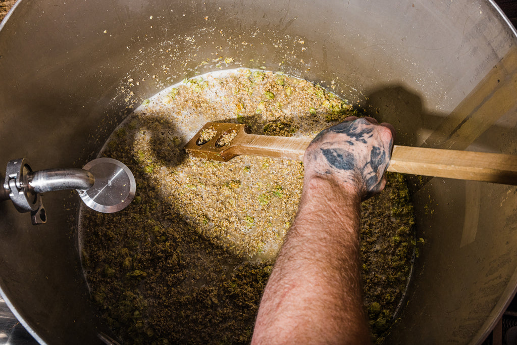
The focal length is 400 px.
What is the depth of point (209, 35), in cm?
90.7
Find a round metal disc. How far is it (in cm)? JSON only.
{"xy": [109, 186], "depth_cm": 76.1}
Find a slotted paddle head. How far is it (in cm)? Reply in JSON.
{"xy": [216, 141], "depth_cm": 83.5}
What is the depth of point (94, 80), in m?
0.824
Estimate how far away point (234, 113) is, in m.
0.946
